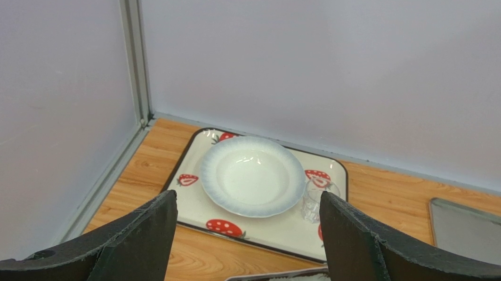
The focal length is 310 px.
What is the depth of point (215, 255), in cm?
51.6
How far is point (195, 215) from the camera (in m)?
0.559
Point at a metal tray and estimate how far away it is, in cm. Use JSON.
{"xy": [476, 235], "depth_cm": 62.2}
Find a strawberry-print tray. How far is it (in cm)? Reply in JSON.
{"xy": [281, 233], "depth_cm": 55.8}
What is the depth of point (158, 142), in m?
0.686
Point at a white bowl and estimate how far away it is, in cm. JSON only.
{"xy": [252, 177], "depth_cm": 62.5}
